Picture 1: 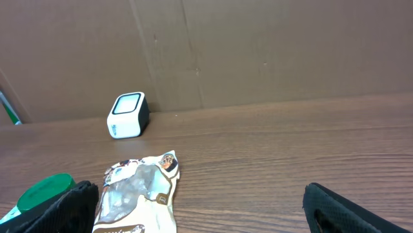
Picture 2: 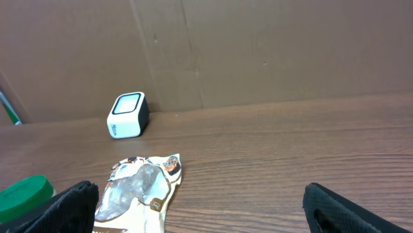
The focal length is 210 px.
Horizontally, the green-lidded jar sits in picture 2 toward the left.
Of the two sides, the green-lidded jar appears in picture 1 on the left.
